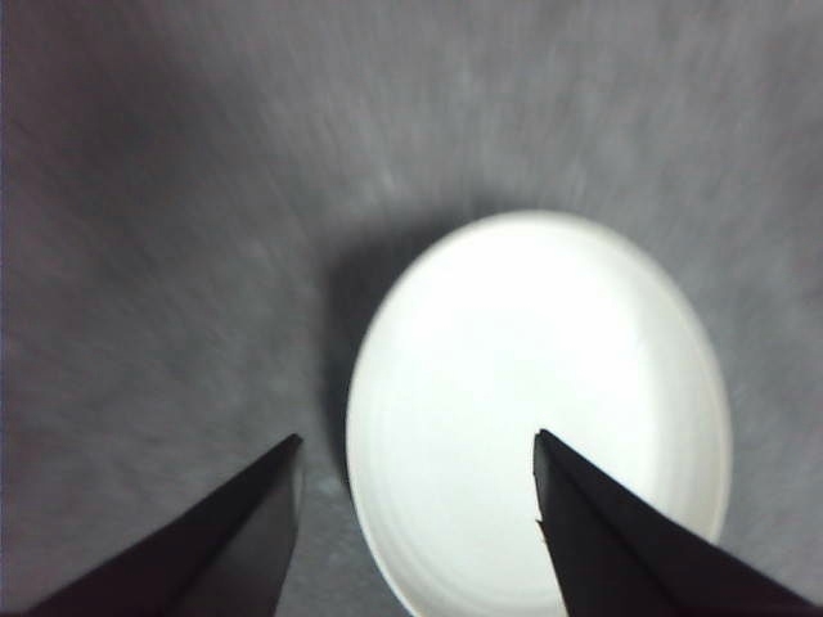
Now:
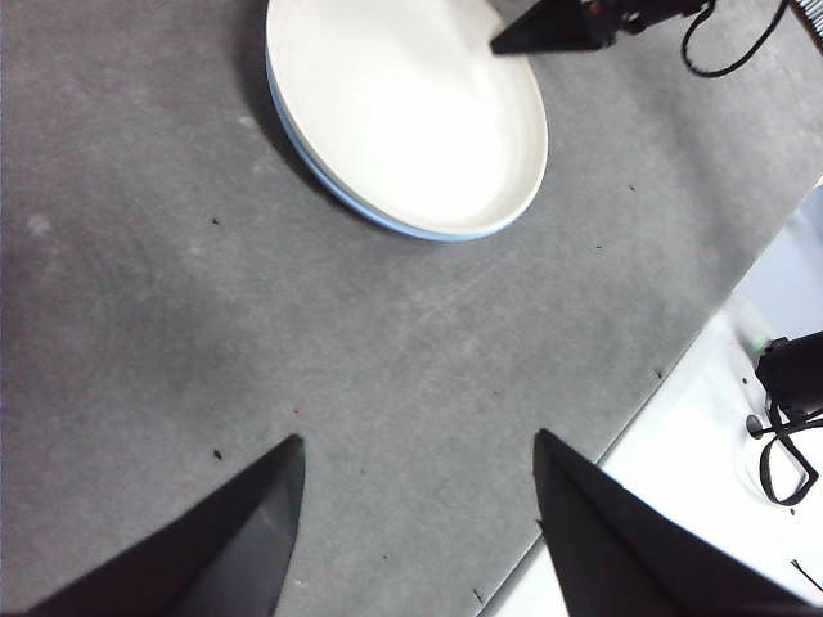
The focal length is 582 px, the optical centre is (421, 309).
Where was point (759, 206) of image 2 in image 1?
out of view
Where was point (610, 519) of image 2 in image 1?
on the gripper
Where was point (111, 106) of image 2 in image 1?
[153, 504]
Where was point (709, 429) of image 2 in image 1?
out of view
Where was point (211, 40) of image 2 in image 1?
[290, 370]
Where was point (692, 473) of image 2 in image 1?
out of view
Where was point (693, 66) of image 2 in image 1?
out of view
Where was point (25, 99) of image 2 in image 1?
[48, 517]
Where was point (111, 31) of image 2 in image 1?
[163, 387]
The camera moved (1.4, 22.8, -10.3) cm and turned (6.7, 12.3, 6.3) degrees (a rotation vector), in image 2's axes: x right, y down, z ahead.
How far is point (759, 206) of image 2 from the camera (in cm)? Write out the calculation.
In image 1: out of view, so can't triangulate
Estimated depth: about 59.1 cm
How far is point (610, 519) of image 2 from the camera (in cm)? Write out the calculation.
In image 1: it moves with the camera, so can't triangulate
Estimated depth: about 8.4 cm
